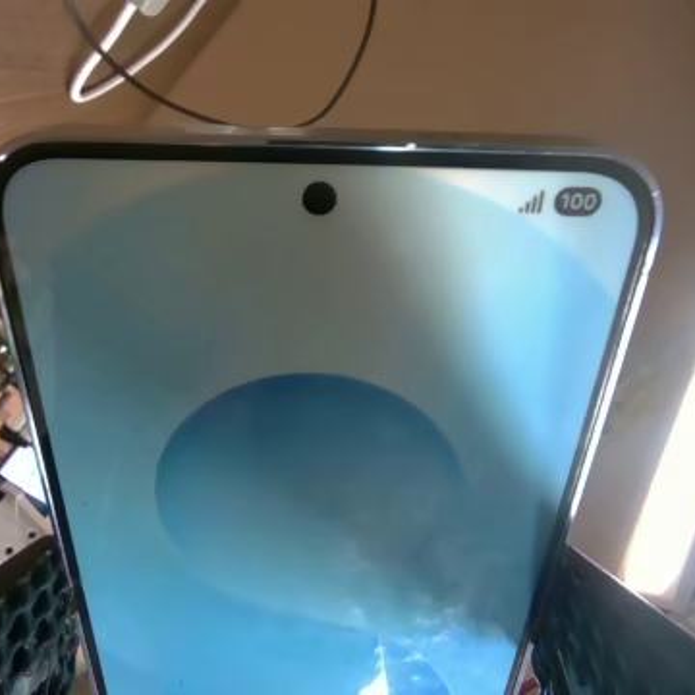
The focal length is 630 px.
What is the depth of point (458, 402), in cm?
7.5
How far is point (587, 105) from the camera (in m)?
0.775
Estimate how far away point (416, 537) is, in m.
0.083
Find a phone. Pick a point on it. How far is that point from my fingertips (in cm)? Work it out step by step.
Where the fingertips would meet: at (303, 571), depth ≈ 9.5 cm
Phone: at (319, 311), depth ≈ 7.0 cm
Ahead = object depth − fingertip depth = 7.0 − 9.5 = -2.5 cm
Right of the fingertips ≈ 0.2 cm
Down from the fingertips ≈ -3.8 cm
Straight-line distance = √(ahead² + right² + down²) = √((-2.5)² + 0.2² + (-3.8)²) = 4.6 cm
